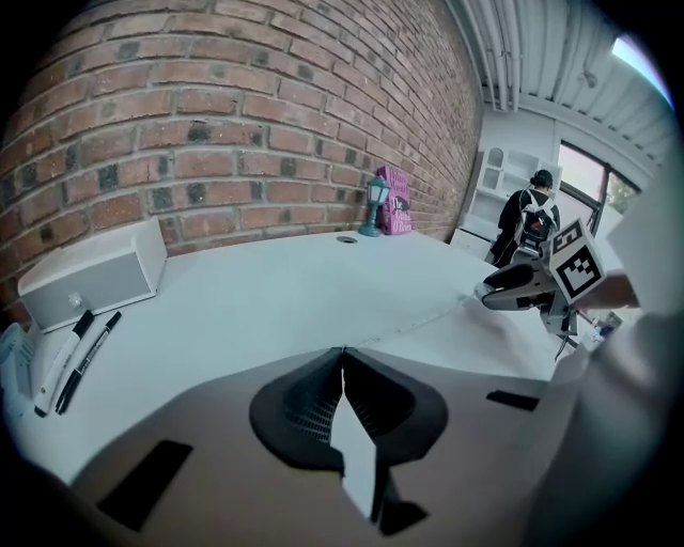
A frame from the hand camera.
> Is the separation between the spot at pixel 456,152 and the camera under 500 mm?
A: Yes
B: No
B
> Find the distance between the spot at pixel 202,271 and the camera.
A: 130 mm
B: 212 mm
B
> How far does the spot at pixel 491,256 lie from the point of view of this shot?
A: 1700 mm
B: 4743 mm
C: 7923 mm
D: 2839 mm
A
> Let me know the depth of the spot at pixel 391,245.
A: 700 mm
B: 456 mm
B
